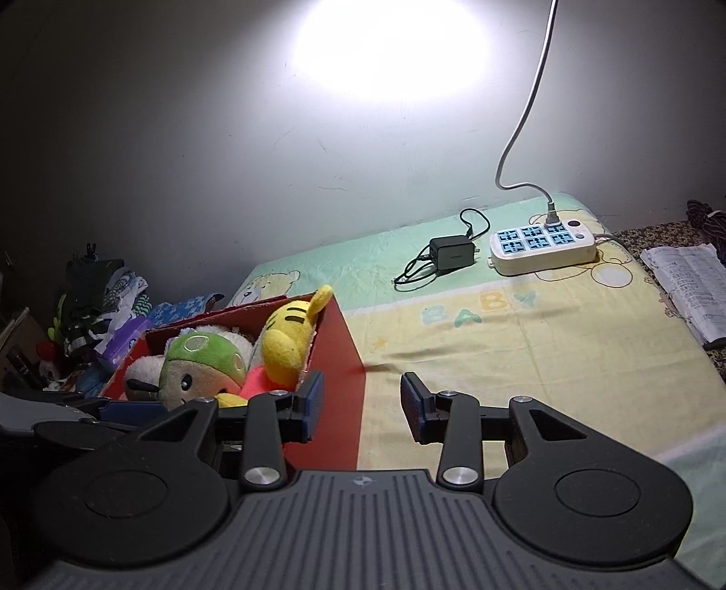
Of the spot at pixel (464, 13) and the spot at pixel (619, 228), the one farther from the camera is the spot at pixel (619, 228).
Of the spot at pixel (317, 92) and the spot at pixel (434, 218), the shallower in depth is the spot at pixel (317, 92).
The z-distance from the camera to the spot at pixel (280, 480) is 55 mm.
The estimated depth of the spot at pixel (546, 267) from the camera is 448 mm.
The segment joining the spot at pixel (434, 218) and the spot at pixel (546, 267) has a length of 316 mm.
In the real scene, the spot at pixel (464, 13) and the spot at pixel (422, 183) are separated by 378 mm, point to point.
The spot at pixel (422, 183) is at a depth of 672 mm.
